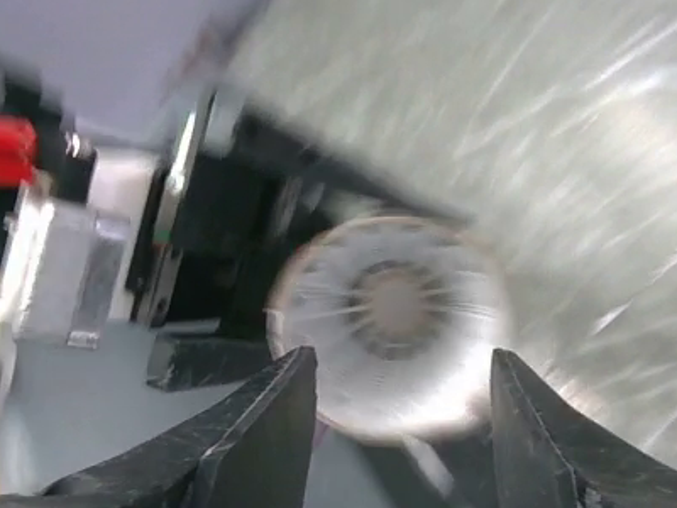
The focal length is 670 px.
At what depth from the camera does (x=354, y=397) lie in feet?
0.66

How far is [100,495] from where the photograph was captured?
72mm

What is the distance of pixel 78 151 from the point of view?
0.688 ft

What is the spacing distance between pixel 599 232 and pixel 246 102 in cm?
33.2

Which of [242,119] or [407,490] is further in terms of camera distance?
[407,490]

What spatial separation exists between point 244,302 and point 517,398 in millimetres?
205

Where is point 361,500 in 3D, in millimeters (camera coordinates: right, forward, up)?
(20, 560, -210)

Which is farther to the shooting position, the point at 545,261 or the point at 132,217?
the point at 545,261

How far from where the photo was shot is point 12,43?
2.290 ft

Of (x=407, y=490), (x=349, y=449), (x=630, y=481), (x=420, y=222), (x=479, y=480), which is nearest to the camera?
(x=630, y=481)

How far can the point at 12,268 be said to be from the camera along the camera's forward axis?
203mm

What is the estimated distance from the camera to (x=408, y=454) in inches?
21.30

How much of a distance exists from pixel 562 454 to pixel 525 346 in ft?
1.45

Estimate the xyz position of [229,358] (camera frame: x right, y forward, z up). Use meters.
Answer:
(-0.043, 0.270, -0.042)

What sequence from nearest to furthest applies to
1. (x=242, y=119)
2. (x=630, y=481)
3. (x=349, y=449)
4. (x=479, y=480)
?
1. (x=630, y=481)
2. (x=242, y=119)
3. (x=479, y=480)
4. (x=349, y=449)

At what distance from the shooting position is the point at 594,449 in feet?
0.28

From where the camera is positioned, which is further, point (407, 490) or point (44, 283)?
point (407, 490)

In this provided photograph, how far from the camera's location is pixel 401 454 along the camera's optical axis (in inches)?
21.46

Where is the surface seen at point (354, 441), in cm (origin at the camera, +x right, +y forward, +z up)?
(1.4, 57.5, -16.3)

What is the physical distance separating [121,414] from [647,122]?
2.016ft

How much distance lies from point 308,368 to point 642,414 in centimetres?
38.1

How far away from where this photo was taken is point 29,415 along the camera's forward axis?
0.86 meters

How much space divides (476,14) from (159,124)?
407 millimetres
